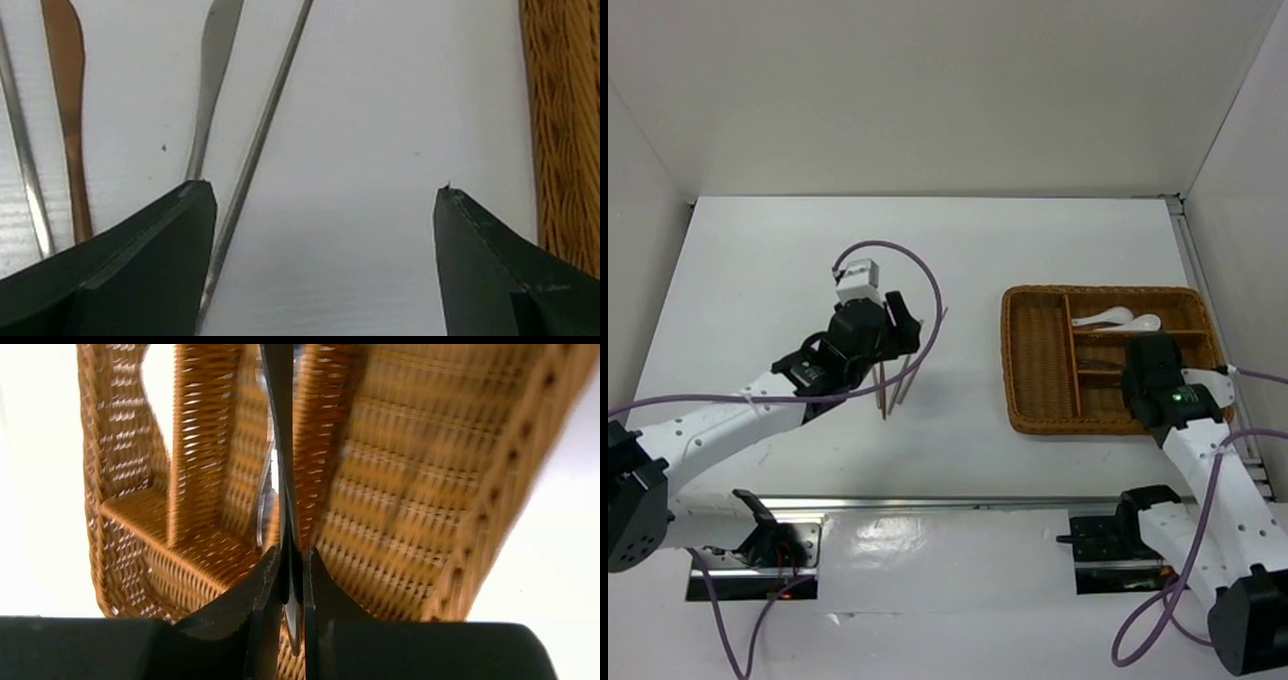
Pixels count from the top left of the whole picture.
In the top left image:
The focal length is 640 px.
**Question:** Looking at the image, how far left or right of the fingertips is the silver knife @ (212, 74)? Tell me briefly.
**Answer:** Close to 58 millimetres left.

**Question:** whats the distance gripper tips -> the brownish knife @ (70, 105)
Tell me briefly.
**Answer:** 170 millimetres away.

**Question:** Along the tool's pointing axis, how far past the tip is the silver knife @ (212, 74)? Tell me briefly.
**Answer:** Around 129 millimetres forward.

